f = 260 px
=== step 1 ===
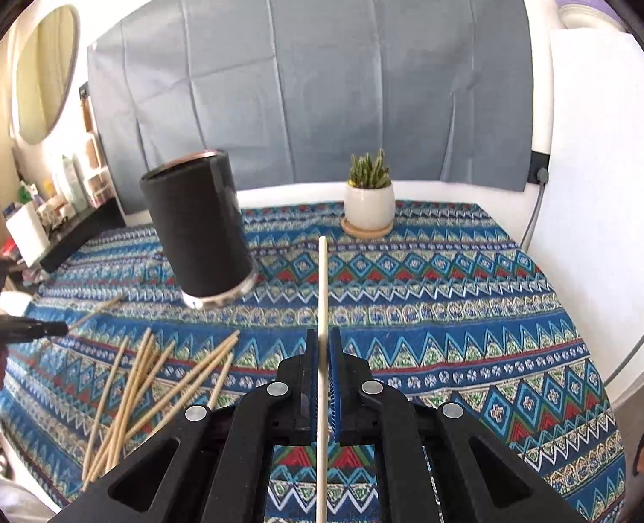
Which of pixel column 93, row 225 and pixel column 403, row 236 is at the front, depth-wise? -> pixel column 403, row 236
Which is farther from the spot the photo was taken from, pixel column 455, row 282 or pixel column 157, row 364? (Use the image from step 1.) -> pixel column 455, row 282
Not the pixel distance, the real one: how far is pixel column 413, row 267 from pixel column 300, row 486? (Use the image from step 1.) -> about 11 in
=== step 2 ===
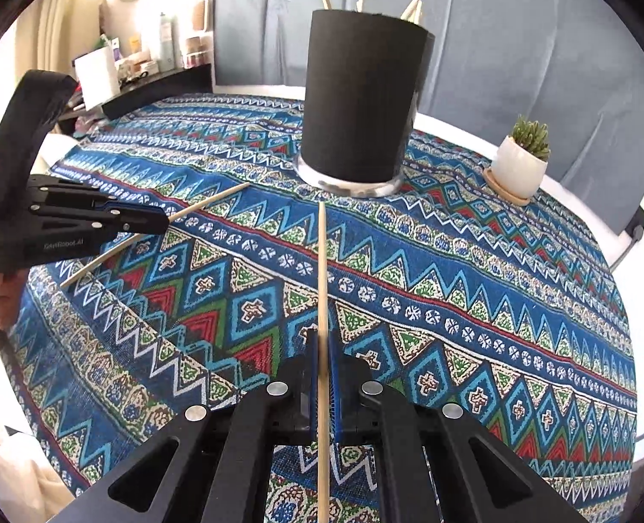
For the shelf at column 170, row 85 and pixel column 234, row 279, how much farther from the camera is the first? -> about 12 in
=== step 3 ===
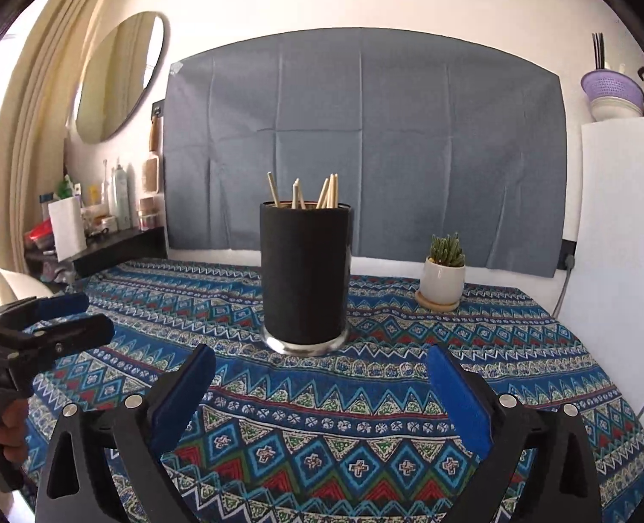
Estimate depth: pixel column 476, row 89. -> about 18 in
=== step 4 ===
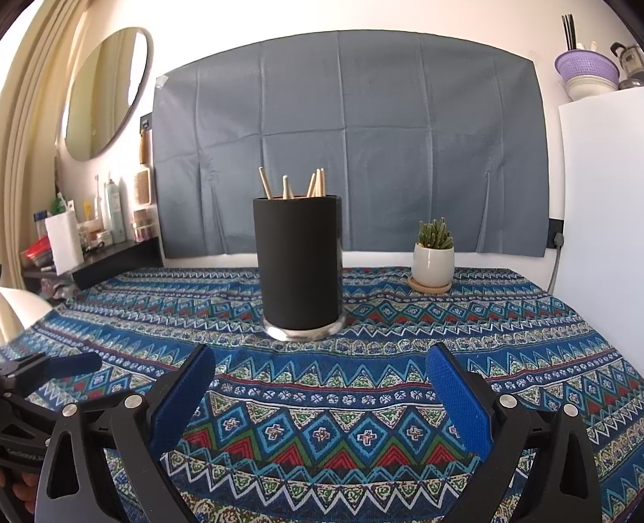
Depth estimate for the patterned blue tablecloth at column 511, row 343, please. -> about 10 in
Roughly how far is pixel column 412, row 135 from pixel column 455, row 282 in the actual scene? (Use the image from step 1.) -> about 14 in
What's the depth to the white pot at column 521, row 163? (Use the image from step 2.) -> about 10 in
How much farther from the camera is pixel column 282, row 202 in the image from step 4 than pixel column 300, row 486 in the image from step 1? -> 5 in
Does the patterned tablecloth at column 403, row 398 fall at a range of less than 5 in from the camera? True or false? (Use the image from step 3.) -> false
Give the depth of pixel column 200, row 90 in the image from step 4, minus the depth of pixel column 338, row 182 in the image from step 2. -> 14 in
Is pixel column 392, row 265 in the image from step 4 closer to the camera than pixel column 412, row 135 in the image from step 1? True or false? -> false
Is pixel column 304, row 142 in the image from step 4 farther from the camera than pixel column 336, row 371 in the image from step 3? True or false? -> true
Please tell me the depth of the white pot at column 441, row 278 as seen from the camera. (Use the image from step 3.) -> about 15 in
